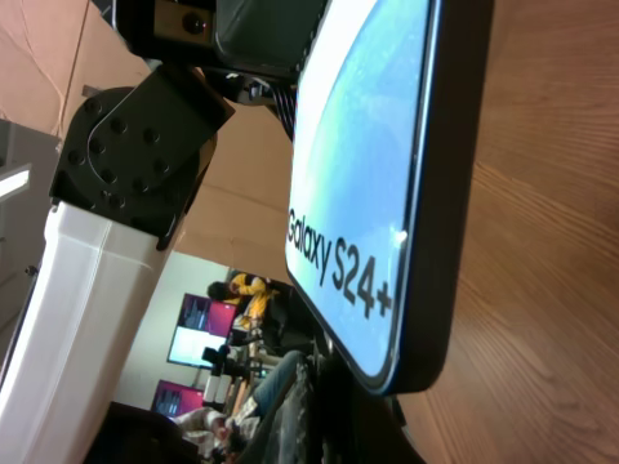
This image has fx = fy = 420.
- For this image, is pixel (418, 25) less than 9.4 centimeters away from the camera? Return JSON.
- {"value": true}
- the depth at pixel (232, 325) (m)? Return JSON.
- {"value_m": 3.288}
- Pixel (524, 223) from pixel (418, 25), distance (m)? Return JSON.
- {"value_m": 0.562}
